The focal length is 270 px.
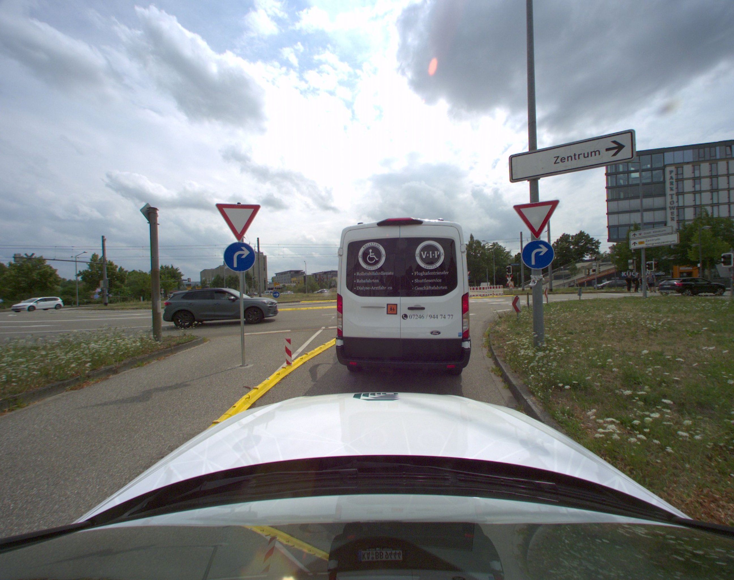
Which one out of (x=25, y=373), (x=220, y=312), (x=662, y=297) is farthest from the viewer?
(x=662, y=297)

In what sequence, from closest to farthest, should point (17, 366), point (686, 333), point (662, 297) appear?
point (17, 366), point (686, 333), point (662, 297)

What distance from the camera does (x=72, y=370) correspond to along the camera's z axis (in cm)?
473

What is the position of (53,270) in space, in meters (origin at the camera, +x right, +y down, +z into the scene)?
(-55.83, -3.13, 48.16)

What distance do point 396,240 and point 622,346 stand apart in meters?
5.23

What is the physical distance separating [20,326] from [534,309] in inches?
1016

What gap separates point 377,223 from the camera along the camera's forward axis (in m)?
4.13

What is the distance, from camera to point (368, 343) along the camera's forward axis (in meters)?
4.09

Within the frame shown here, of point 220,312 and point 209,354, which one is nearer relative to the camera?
point 209,354

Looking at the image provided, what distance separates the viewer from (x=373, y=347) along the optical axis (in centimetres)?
387

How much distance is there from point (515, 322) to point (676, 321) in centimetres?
486

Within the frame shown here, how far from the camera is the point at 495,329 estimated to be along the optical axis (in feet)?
24.6

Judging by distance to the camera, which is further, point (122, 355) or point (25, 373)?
point (122, 355)

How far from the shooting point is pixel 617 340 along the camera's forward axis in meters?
6.03

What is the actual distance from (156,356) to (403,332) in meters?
5.81

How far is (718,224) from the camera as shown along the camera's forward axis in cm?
4461

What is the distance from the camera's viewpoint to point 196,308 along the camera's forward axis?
11269 mm

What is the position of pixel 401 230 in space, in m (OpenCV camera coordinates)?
(0.43, -0.84, 4.05)

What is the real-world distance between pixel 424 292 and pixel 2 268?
265 feet

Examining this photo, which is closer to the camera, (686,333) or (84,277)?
(686,333)

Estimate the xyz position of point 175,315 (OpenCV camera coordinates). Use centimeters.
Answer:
(-793, 107, 1110)

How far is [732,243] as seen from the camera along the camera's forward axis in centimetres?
4383

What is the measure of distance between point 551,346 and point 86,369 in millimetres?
8249
